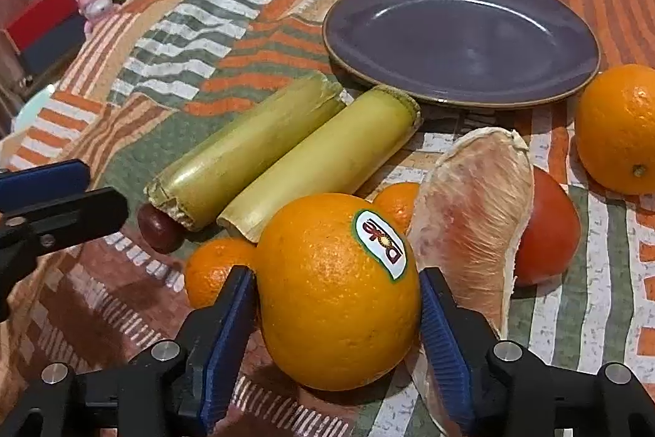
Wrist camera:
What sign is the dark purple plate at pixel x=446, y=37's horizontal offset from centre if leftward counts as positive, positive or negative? Negative
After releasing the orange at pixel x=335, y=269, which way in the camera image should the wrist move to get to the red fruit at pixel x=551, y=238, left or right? Right
